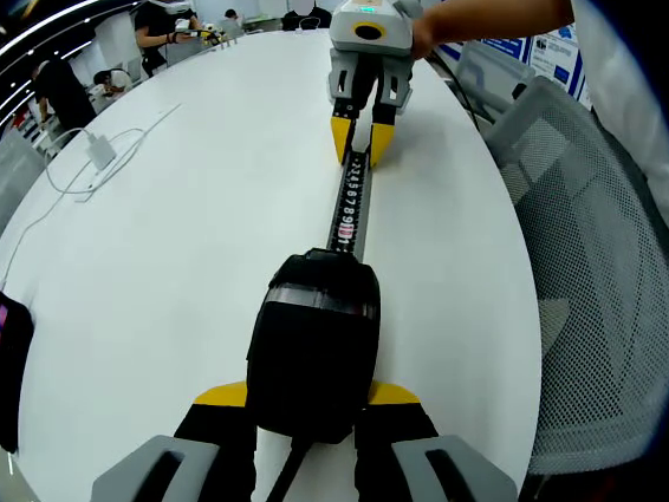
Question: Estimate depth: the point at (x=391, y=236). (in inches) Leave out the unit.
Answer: 8.2

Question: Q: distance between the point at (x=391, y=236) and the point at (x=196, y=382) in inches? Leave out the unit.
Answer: 7.5

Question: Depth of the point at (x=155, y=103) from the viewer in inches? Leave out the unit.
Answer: 17.8

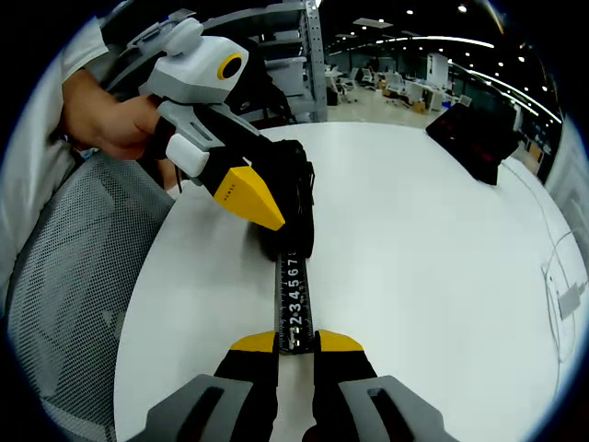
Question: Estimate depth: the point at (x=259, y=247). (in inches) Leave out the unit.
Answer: 7.7

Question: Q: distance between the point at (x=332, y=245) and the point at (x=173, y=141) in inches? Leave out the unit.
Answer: 6.5

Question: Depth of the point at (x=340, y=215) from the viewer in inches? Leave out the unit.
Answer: 8.2

